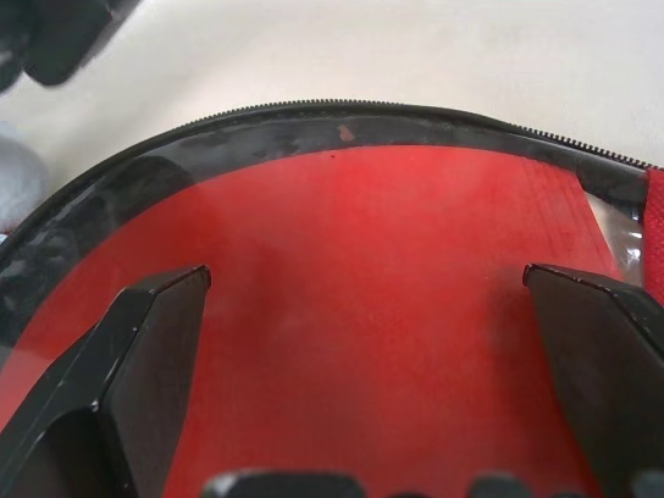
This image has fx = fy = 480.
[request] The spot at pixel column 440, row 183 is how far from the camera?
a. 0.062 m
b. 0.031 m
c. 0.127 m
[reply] c.
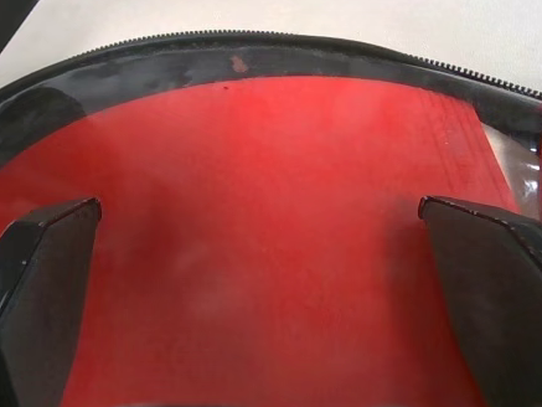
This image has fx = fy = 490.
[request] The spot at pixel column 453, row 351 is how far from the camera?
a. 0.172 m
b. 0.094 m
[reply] b.
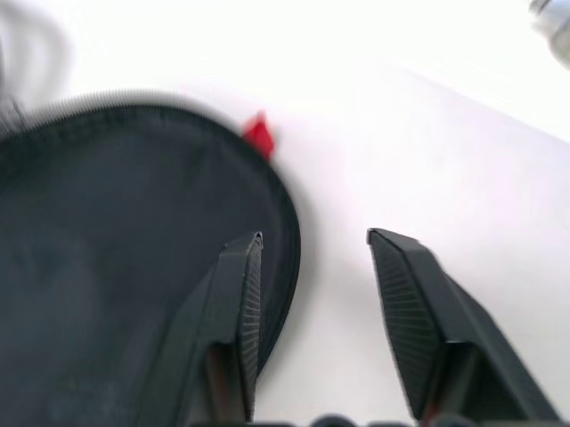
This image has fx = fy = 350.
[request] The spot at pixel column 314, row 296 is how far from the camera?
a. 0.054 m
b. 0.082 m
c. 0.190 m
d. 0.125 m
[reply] c.
